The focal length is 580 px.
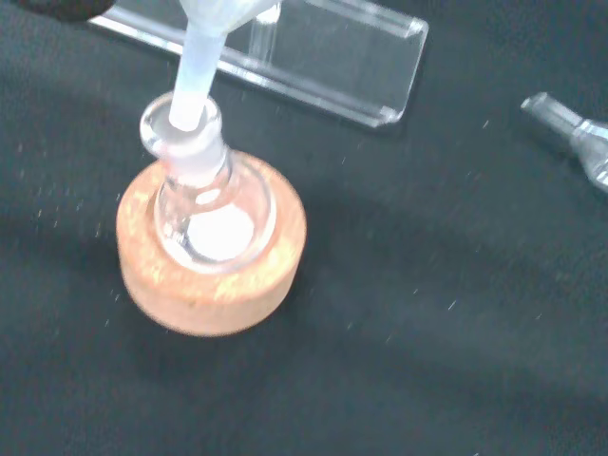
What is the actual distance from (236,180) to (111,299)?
3.10 inches

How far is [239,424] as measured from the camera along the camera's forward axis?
233 millimetres

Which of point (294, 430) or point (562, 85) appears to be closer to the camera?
point (294, 430)

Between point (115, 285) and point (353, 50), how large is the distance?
0.724ft

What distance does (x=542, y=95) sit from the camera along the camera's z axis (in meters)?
0.40

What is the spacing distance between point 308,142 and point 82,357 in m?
0.16

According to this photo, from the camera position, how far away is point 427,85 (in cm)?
37.9

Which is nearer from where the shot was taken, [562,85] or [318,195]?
[318,195]

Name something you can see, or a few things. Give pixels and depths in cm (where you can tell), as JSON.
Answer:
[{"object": "small round-bottom flask", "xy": [204, 205], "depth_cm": 22.5}, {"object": "cork ring", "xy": [208, 276]}]

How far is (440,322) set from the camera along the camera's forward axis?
280mm

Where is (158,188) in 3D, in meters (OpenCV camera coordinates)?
(-0.062, -0.017, 0.244)

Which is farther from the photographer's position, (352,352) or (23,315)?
(352,352)

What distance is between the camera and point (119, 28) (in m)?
0.34

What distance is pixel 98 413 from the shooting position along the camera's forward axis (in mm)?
224

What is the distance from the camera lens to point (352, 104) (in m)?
0.35

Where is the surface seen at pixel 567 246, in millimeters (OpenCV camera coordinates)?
(145, 10, 326)

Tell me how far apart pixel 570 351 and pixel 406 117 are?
16.2 centimetres

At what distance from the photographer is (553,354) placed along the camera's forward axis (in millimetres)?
285
